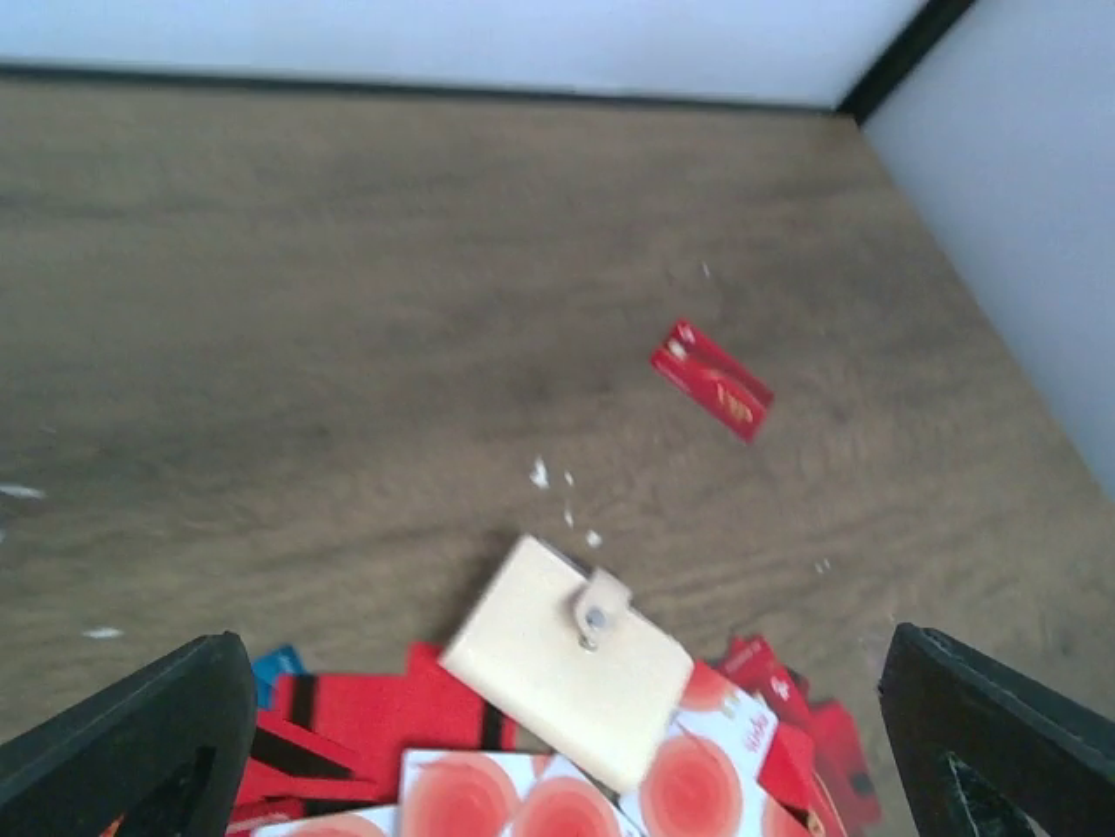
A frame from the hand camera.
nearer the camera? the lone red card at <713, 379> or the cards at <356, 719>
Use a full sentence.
Weighing the lone red card at <713, 379> against the cards at <356, 719> for camera distance, the nearer is the cards.

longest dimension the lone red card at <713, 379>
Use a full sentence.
Measured end to end, the lone red card at <713, 379> is approximately 85 millimeters.

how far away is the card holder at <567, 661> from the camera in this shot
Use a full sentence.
Relative to the camera, the card holder at <567, 661> sits at a depth of 314 millimeters.

